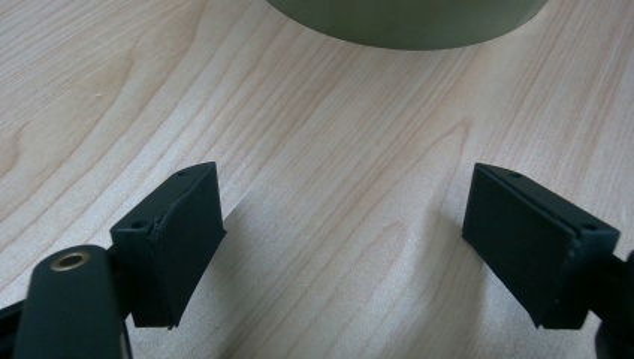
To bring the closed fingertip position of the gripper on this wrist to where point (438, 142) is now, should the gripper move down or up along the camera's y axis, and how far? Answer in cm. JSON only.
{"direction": "up", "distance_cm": 2.1}

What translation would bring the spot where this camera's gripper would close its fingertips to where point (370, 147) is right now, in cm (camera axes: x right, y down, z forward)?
(0.9, -1.9, 0.2)

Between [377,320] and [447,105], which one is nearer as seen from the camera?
[377,320]

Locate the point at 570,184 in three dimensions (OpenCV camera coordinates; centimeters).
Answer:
(8.6, 0.2, 10.9)

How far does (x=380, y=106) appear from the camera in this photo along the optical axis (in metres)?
0.12

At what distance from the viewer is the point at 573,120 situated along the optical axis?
0.397ft

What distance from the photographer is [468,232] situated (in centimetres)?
9.9

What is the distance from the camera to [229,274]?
96 millimetres

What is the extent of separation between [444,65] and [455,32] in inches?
0.50

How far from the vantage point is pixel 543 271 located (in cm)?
6.5

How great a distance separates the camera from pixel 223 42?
0.14 meters

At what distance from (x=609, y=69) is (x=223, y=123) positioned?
0.16 meters

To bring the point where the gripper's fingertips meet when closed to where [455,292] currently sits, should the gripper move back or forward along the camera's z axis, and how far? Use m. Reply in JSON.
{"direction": "back", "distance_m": 0.020}

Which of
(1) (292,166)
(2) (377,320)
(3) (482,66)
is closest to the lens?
(2) (377,320)

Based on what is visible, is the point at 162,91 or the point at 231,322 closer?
the point at 231,322

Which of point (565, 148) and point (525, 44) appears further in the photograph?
point (525, 44)

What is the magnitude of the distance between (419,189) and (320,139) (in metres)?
0.04

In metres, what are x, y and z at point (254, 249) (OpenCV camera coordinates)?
(-0.019, 0.021, 0.100)

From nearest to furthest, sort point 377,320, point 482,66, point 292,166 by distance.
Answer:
point 377,320 < point 292,166 < point 482,66

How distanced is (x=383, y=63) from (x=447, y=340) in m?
0.10

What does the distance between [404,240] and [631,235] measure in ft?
0.24

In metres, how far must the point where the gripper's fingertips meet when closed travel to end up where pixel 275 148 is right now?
0.03

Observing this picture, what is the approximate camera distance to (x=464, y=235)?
101 millimetres

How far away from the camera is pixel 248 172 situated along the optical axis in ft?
0.36

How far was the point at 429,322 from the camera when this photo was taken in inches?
3.55

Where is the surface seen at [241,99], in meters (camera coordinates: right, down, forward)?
(-0.029, -0.031, 0.125)

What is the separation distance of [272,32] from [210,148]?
6.3cm
